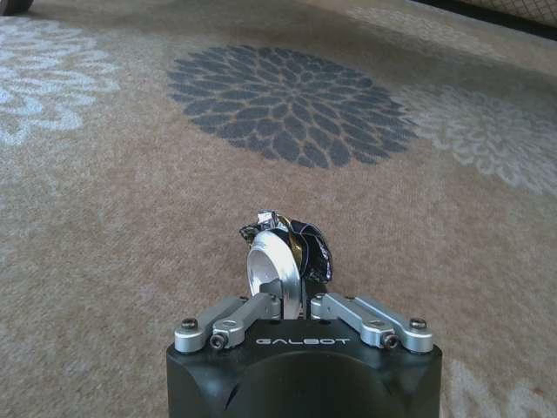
Between pixel column 419, row 171 and pixel column 14, row 384, what's the distance?
A) 70 cm B) 17 cm C) 44 cm D) 27 cm
C)
Calculate the distance from pixel column 467, row 27 to pixel column 16, row 54.
A) 241 cm B) 452 cm C) 129 cm D) 69 cm
C)
What is the true 3D distance from pixel column 50, row 367 to pixel column 254, row 89?
A) 92 cm B) 20 cm C) 9 cm D) 43 cm
D)
